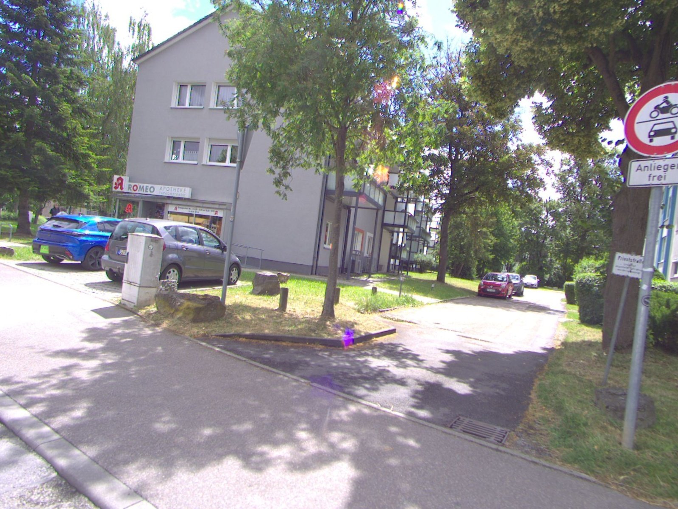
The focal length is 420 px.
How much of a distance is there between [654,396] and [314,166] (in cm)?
797

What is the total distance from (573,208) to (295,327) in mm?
59834

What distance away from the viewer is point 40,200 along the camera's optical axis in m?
21.0

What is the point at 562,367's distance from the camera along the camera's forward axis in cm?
680

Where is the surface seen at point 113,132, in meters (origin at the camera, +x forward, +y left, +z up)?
(28.00, 14.80, 7.68)

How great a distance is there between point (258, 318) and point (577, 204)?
60.6 m

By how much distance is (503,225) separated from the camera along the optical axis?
2093 inches

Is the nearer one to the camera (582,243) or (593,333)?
(593,333)

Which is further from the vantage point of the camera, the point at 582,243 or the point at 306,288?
the point at 582,243

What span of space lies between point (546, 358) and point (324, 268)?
1390 cm

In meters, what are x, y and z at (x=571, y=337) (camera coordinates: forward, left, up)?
(10.44, -5.90, -2.02)

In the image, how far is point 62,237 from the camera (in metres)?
11.1

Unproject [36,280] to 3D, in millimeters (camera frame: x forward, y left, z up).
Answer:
(9156, 6517, -540)

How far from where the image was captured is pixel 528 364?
7.17 m

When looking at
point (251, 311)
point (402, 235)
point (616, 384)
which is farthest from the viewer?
point (402, 235)

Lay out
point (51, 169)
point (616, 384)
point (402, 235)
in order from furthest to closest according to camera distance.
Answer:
point (402, 235), point (51, 169), point (616, 384)

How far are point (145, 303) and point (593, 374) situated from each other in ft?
24.3

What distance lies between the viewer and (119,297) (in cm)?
829

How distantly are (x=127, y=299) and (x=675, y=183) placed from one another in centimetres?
763

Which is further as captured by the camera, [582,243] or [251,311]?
[582,243]

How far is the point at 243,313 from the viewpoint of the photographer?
750cm

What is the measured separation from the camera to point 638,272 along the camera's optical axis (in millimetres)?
5606

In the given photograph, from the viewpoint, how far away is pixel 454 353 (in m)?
7.28
